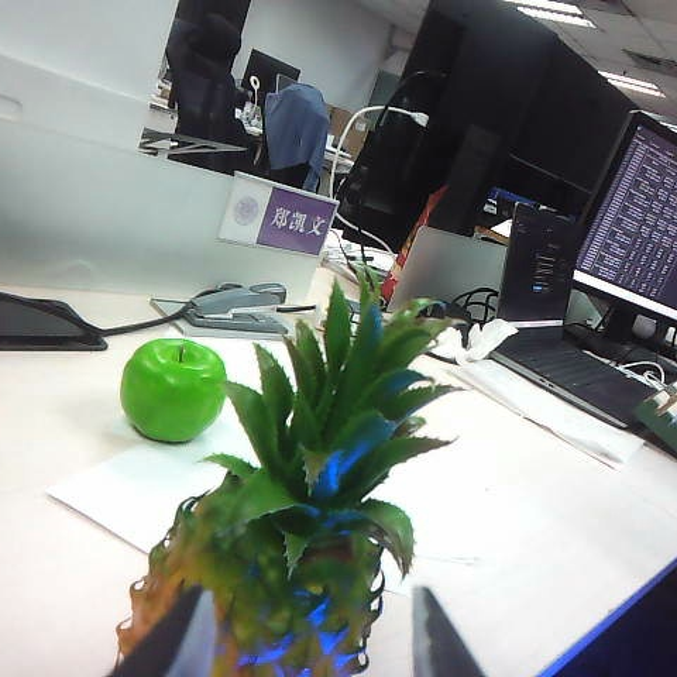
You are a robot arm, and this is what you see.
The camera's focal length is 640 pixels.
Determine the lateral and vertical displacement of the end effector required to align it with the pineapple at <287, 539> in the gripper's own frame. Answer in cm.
It's 2.3cm left and 9.5cm down in the gripper's frame.
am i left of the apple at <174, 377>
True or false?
False.
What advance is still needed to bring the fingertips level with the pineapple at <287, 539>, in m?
It's 0.102m.
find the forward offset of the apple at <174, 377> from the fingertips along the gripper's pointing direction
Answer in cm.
About 33.3cm, forward only.
